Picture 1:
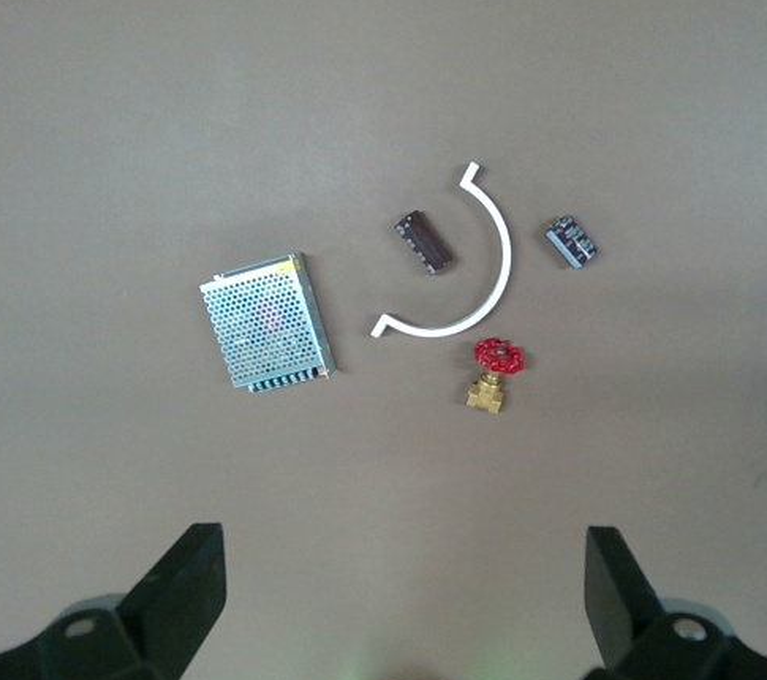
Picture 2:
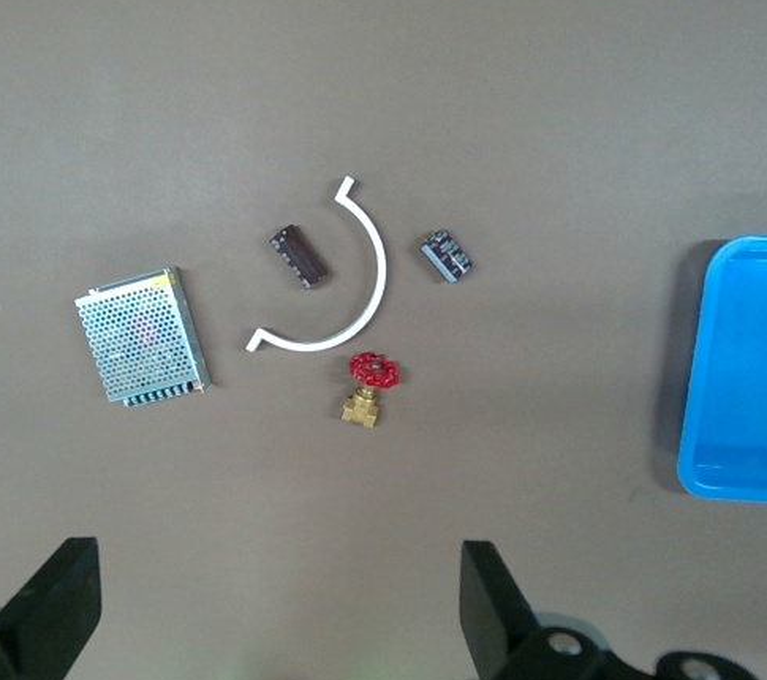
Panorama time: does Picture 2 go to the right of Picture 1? yes
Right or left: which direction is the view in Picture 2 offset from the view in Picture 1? right
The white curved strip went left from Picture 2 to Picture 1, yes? no
